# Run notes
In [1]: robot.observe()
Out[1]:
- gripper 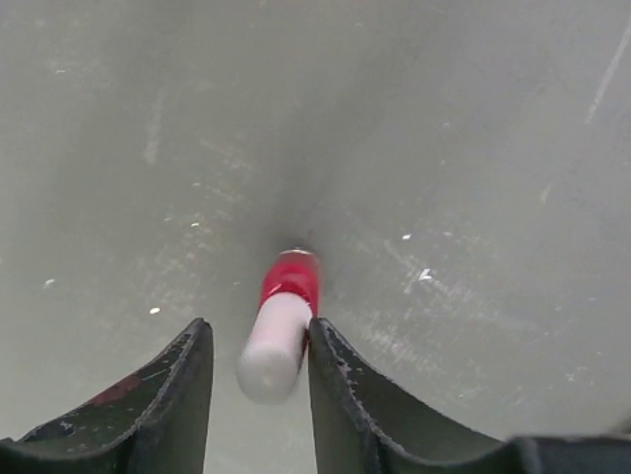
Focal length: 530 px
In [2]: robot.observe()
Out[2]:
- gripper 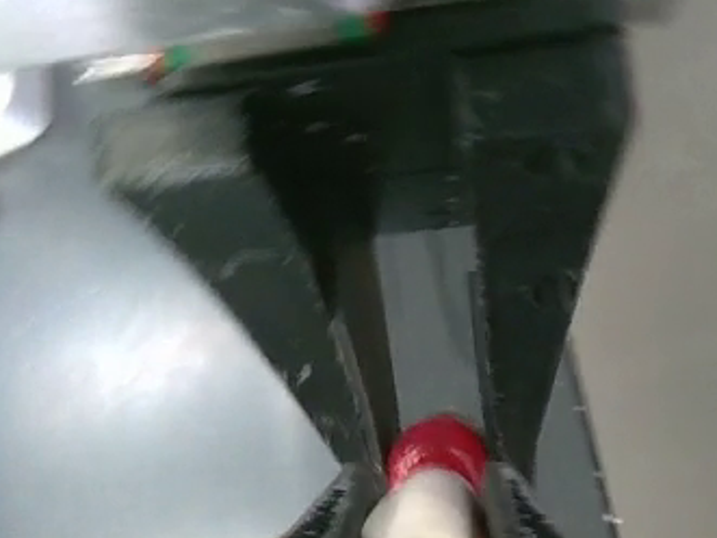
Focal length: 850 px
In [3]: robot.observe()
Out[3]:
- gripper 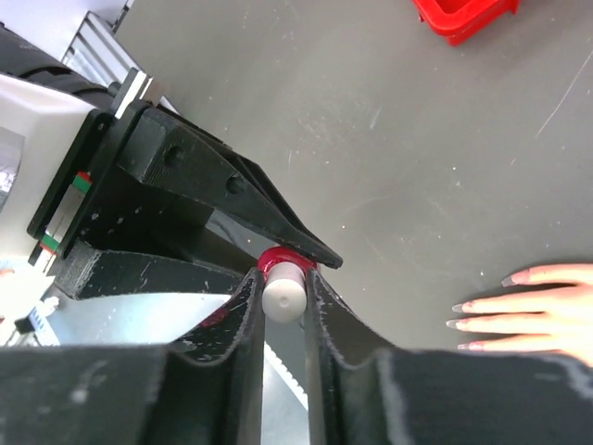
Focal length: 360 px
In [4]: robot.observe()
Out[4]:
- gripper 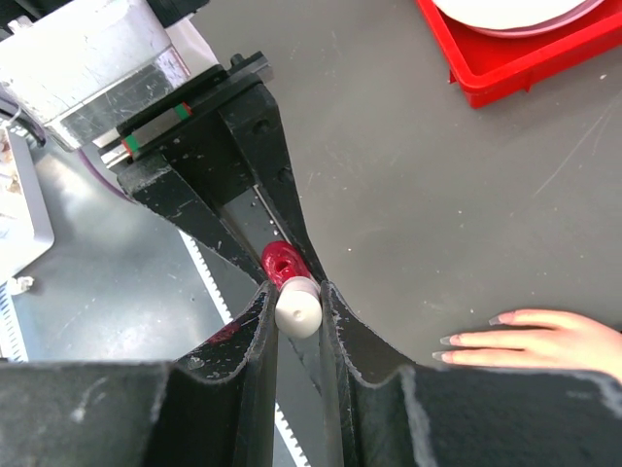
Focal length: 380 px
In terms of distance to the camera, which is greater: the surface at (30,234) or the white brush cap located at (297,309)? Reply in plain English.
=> The surface at (30,234) lies farther out.
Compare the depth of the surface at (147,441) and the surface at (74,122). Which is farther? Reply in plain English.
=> The surface at (74,122) lies farther out.
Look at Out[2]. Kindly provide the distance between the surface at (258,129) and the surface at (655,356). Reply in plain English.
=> That's roughly 33 cm.
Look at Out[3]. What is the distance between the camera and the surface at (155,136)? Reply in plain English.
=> Approximately 12 cm.
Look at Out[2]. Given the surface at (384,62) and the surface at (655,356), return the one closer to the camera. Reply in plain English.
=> the surface at (384,62)
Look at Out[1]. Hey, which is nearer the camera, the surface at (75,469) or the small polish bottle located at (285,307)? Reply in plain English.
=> Going with the surface at (75,469).
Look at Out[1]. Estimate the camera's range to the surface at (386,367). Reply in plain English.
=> Maybe 22 cm.
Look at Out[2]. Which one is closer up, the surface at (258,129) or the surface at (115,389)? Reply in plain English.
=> That would be the surface at (258,129).
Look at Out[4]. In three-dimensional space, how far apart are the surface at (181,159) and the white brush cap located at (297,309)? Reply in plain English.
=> Somewhere around 9 cm.
